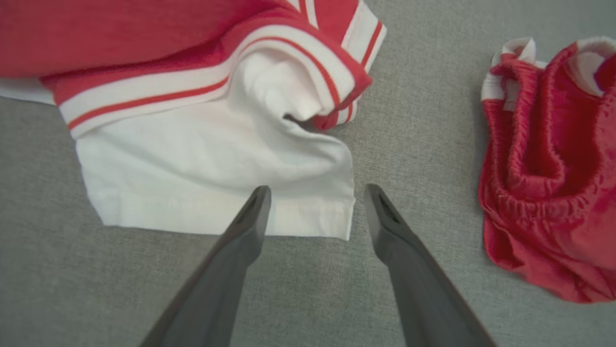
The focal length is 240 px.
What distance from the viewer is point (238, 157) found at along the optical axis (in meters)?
0.108

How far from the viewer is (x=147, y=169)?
0.375ft

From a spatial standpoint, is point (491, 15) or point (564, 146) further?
point (491, 15)

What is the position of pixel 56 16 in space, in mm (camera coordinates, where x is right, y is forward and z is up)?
(-103, 91, 66)

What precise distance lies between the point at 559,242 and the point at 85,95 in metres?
0.251

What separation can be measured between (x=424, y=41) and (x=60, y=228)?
248mm

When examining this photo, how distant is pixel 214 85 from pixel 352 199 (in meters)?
0.092

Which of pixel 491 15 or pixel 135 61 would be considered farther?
pixel 491 15

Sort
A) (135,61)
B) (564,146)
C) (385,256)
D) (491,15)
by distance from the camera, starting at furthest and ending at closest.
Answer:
(491,15), (564,146), (135,61), (385,256)

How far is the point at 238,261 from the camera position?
7.4cm

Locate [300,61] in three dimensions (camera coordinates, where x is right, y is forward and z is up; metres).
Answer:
(-0.002, 0.077, 0.037)

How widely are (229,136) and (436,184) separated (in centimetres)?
12.6

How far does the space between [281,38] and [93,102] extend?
9.3 cm

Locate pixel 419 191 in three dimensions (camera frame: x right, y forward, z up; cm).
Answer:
(7.0, 14.6, -1.1)

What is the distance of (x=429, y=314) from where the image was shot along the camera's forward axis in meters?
0.056

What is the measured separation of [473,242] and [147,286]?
0.625 feet

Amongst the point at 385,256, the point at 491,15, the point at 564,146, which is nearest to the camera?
the point at 385,256

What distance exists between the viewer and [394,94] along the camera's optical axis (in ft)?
0.501

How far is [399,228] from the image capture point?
7.9cm

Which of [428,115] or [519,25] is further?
[519,25]

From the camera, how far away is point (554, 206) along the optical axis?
11.4cm

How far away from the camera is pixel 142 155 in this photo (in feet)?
0.367

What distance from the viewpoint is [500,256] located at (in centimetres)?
14.1
